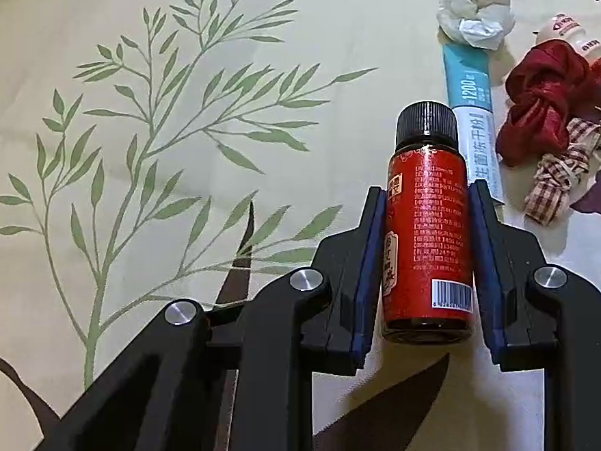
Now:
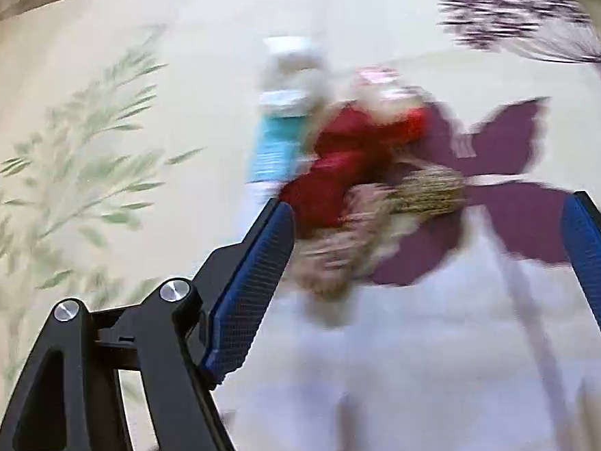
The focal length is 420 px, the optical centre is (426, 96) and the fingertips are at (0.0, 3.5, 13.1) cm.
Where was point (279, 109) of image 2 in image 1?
[478, 38]
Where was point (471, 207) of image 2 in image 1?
out of view
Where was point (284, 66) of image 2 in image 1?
out of view
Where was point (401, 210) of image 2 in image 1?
out of view
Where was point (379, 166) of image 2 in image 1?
[577, 105]
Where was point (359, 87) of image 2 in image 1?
[553, 30]
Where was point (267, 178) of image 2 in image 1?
[473, 104]
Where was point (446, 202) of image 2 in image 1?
out of view
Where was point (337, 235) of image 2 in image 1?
[558, 162]
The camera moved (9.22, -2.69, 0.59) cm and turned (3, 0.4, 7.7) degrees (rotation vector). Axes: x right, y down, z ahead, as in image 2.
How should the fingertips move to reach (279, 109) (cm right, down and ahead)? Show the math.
Match in image 1: (478, 38)
Lens distortion: small
Corrected for the turn = (478, 38) rotated by (-3, -0.4, -7.7) degrees = (468, 54)
Shift in x = 468 - 279 = 189 px
Pixels from centre = 468 - 426 = 42 px
Depth = (focal length · move right - pixels from centre · move ahead) / shift = (420 · 9.22 - 42 · 0.59) / 189 = (3872.4 - 24.78) / 189 = 3847.62 / 189 = 20.4 cm
Right of the camera ≈ -7.5 cm
Down from the camera ≈ 0.7 cm
From the fingertips = (right, down, depth) - fingertips = (-7.5, 0.7, 20.4) - (0.0, 3.5, 13.1) = (-7.5, -2.8, 7.3) cm
Between the fingers? no
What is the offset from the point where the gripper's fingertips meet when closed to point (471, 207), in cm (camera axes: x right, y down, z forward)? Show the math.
Match in image 1: out of view, so can't triangulate
Estimated depth ≈ 18.0 cm
Right of the camera ≈ 2.0 cm
Down from the camera ≈ 4.9 cm
From the fingertips = (right, down, depth) - fingertips = (2.0, 4.9, 18.0) - (0.0, 3.5, 13.1) = (2.0, 1.4, 4.9) cm
Between the fingers? no
